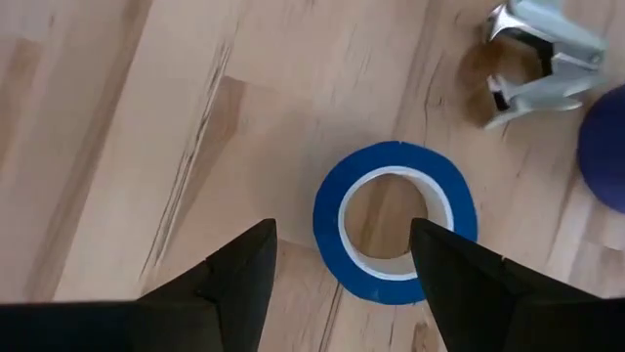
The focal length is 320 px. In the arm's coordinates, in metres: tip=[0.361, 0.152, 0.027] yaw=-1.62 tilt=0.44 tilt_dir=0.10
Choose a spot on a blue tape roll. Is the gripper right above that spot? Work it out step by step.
Blue tape roll: pixel (396, 224)
Where the gripper would land: (348, 226)
Error right in the picture ≈ 0.021 m
Error up in the picture ≈ 0.000 m
Picture right, in the arm's axes = (cos(yaw), sin(yaw)) = (cos(-1.62), sin(-1.62)) = (-0.049, -0.999)
Picture up, in the arm's axes = (-sin(yaw), cos(yaw)) = (0.999, -0.049)
Move = error right × picture right + error up × picture up = 0.021 × (-0.049, -0.999) + 0.000 × (0.999, -0.049) = (-0.001, -0.021) m
Goal = tip + move = (0.361, 0.152) + (-0.001, -0.021) = (0.360, 0.131) m
Distance to move = √((-0.001)² + (-0.021)²) = 0.021 m
Lined up (within 0.02 m)? 0.021 ≥ 0.02, so no
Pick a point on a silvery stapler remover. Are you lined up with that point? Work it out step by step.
Silvery stapler remover: pixel (542, 59)
Where the gripper would land: (348, 226)
Error right in the picture ≈ 0.081 m
Error up in the picture ≈ 0.068 m
Picture right, in the arm's axes = (cos(yaw), sin(yaw)) = (cos(-1.62), sin(-1.62)) = (-0.049, -0.999)
Picture up, in the arm's axes = (-sin(yaw), cos(yaw)) = (0.999, -0.049)
Move = error right × picture right + error up × picture up = 0.081 × (-0.049, -0.999) + 0.068 × (0.999, -0.049) = (0.064, -0.084) m
Goal = tip + move = (0.361, 0.152) + (0.064, -0.084) = (0.425, 0.068) m
Distance to move = √(0.064² + (-0.084)²) = 0.106 m
Lined up (within 0.02 m)? 0.106 ≥ 0.02, so no
